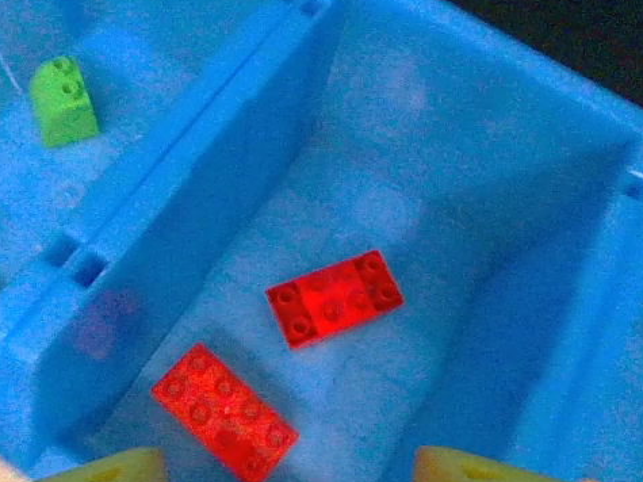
If the robot collected items in top-down order as shown in the photo, which of the red lego at (202, 393) or the green lego at (64, 110) would be collected later?
(a) the green lego (b) the red lego
Answer:
(b)
Which sideways nudge to the green lego at (64, 110) is the risky one with the red lego at (202, 393) nearby, left or right from the camera's view?
(a) left (b) right
Answer:
(b)
Would tapping the green lego at (64, 110) from the left move it closer to the middle of the image?
(a) yes (b) no
Answer:
(a)
Would the red lego at (202, 393) mostly fit inside a crop of the image's left half?
(a) no (b) yes
Answer:
(b)
